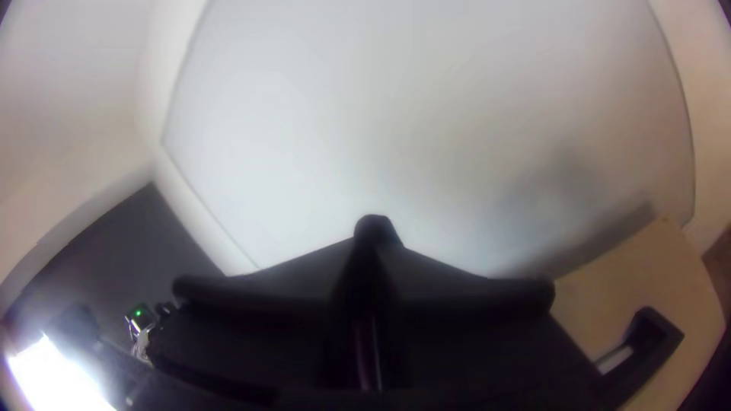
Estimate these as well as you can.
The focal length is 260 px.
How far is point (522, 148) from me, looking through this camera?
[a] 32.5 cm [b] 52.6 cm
[b] 52.6 cm
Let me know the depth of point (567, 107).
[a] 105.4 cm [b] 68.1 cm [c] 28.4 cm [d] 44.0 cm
[d] 44.0 cm
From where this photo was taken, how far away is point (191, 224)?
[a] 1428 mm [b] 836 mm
[a] 1428 mm
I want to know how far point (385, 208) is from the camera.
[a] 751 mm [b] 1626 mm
[a] 751 mm
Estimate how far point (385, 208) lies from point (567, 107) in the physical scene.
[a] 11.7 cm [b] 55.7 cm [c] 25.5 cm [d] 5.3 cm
[b] 55.7 cm
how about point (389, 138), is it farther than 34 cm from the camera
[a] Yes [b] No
[a] Yes
